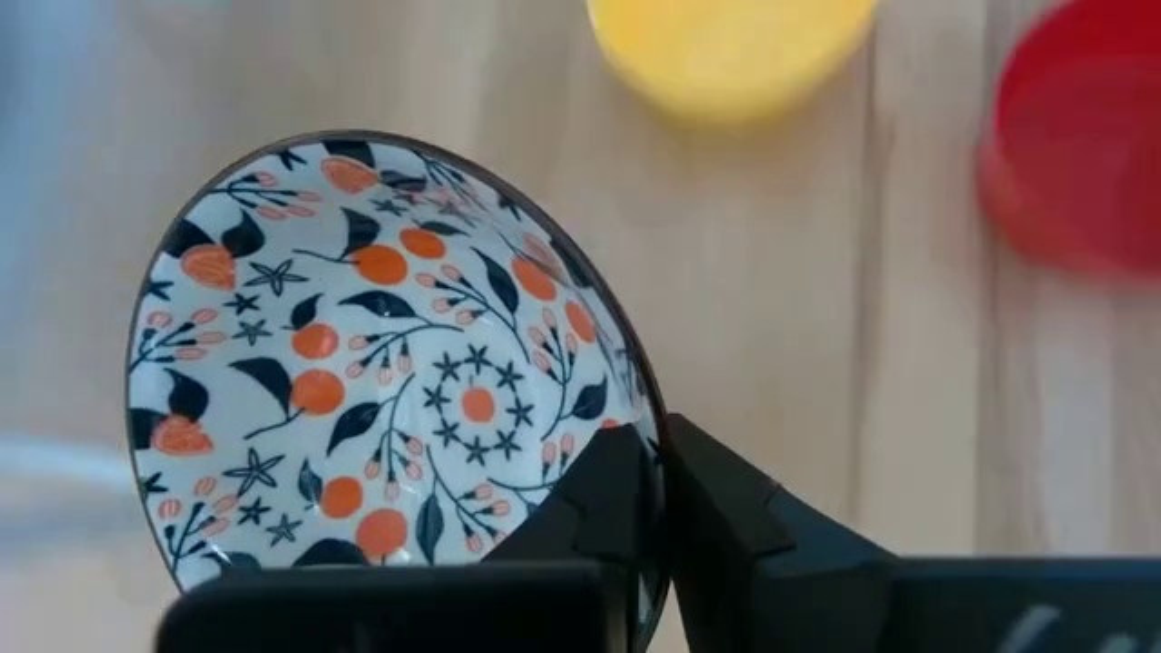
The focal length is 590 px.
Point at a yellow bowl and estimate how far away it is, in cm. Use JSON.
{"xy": [722, 57], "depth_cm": 27.8}
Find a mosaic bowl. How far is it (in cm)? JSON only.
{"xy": [385, 363], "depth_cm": 16.4}
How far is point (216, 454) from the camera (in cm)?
15.9
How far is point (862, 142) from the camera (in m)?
0.265
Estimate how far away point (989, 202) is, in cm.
24.4
